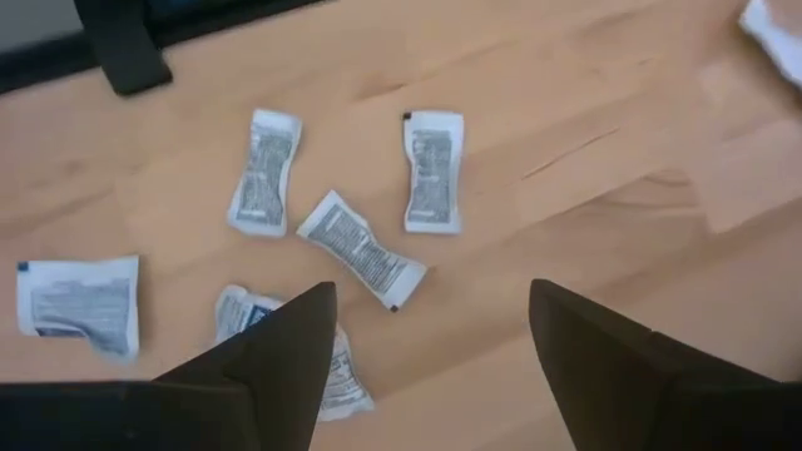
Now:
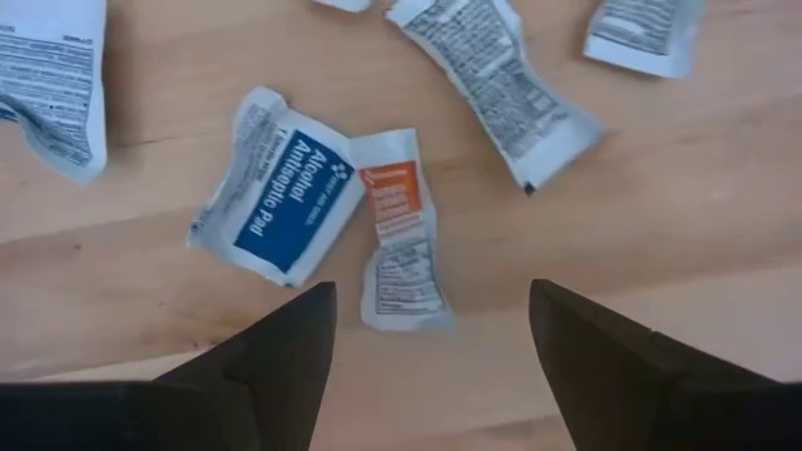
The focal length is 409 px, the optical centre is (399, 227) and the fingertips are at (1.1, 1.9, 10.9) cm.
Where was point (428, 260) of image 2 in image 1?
[347, 365]
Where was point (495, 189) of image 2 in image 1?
[377, 313]
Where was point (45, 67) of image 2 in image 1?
[101, 299]
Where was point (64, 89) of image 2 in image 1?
[112, 310]
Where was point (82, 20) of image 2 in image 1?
[122, 270]
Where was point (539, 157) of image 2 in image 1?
[396, 290]
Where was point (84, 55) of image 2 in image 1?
[124, 288]
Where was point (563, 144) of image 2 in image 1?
[408, 280]
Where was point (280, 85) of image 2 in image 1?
[241, 281]
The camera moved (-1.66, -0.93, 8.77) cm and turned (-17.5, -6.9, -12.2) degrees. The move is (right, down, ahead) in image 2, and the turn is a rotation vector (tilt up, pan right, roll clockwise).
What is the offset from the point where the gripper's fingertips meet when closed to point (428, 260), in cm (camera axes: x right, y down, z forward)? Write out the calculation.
In image 1: (347, 365)
Lens distortion: small
With the camera's turn undone = (347, 365) rotated by (17.5, 6.9, 12.2) degrees = (384, 227)
Parallax in x = 384 - 428 = -44 px
Pixels from centre = 384 - 399 = -15 px
Depth = (focal length · move right - pixels from centre · move ahead) / parallax = (409 · (-1.66) - (-15) · 8.77) / (-44) = (-678.94 - (-131.55)) / (-44) = -547.39 / (-44) = 12.4 cm
Right of the camera = (x - centre x) · depth / focal length = (428 - 399) · 12.4 / 409 = 0.9 cm
Down from the camera = (y - centre y) · depth / focal length = (260 - 227) · 12.4 / 409 = 1.0 cm
Offset = (right, down, depth) - fingertips = (0.9, 1.0, 12.4) - (1.1, 1.9, 10.9) = (-0.2, -0.9, 1.5) cm
Would the fingertips close on that exact spot? no
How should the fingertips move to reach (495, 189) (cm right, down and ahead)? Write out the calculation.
In image 1: (377, 313)
Lens distortion: small
With the camera's turn undone = (377, 313) rotated by (17.5, 6.9, 12.2) degrees = (422, 186)
Parallax in x = 422 - 495 = -73 px
Pixels from centre = 422 - 399 = 23 px
Depth = (focal length · move right - pixels from centre · move ahead) / parallax = (409 · (-1.66) - 23 · 8.77) / (-73) = (-678.94 - 201.71) / (-73) = -880.65 / (-73) = 12.1 cm
Right of the camera = (x - centre x) · depth / focal length = (495 - 399) · 12.1 / 409 = 2.8 cm
Down from the camera = (y - centre y) · depth / focal length = (189 - 227) · 12.1 / 409 = -1.1 cm
Offset = (right, down, depth) - fingertips = (2.8, -1.1, 12.1) - (1.1, 1.9, 10.9) = (1.7, -3.0, 1.2) cm
Would the fingertips close on that exact spot? no
